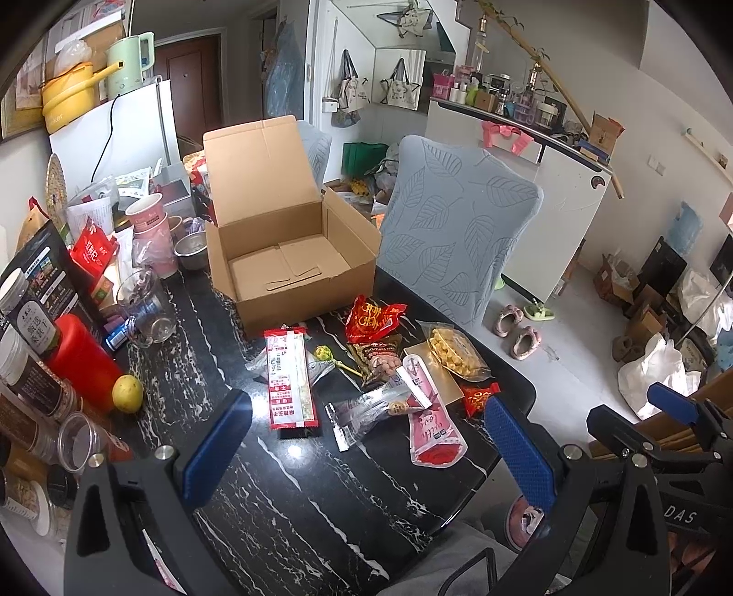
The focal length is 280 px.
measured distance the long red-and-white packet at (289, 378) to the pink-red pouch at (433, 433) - 19.2 centimetres
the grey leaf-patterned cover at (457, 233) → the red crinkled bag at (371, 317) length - 43.9 centimetres
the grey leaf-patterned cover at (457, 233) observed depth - 72.4 centimetres
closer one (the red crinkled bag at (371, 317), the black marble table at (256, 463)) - the black marble table
